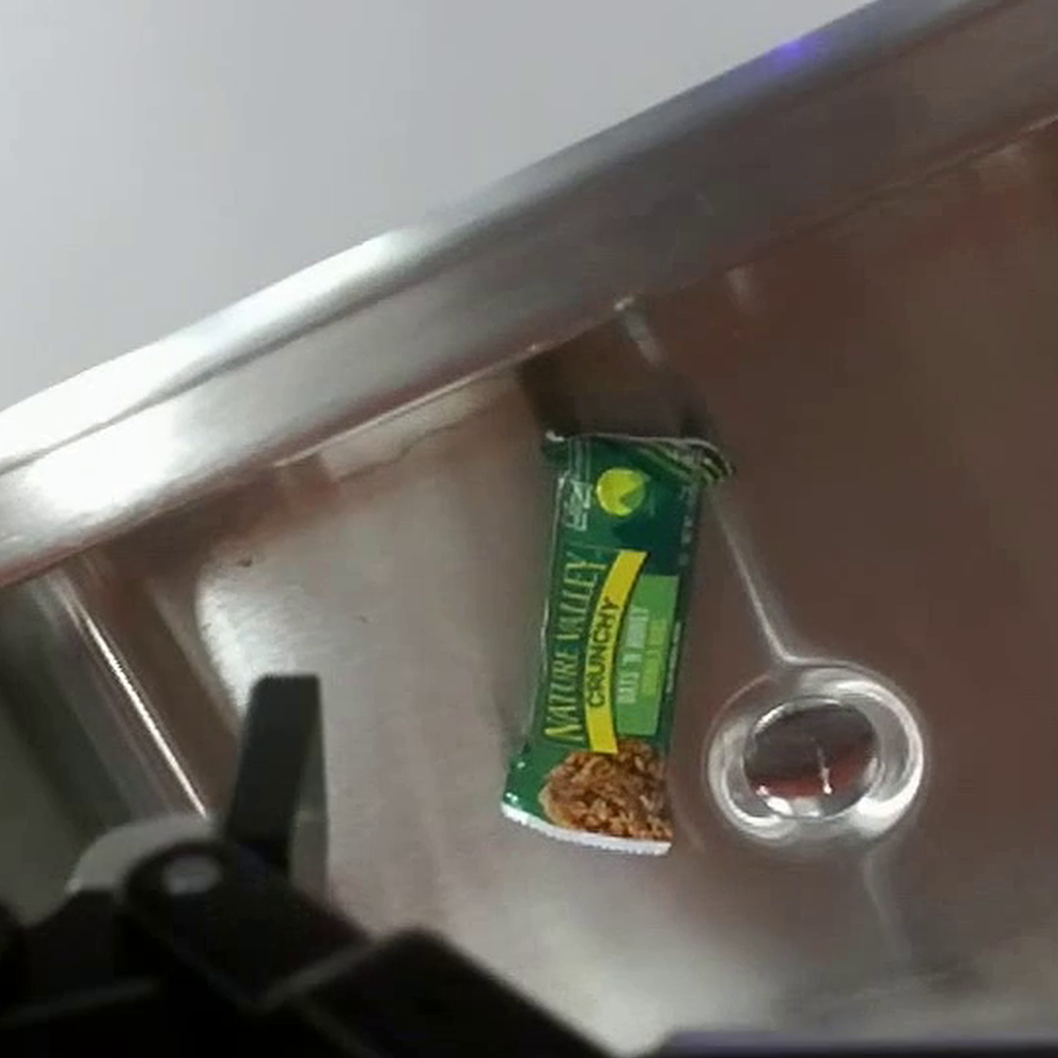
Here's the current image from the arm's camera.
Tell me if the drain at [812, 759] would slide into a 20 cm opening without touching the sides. yes
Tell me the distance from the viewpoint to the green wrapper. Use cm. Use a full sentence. The z-distance from the camera to the green wrapper is 44.3 cm.
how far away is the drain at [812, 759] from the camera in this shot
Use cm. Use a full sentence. Seen from the camera, the drain at [812, 759] lies at a depth of 45.2 cm.
